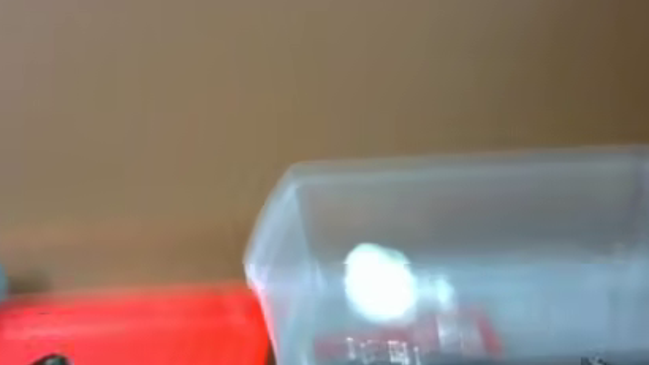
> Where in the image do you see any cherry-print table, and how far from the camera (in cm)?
I don't see the cherry-print table anywhere in the frame.
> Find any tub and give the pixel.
(518, 228)
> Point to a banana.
This photo doesn't show any banana.
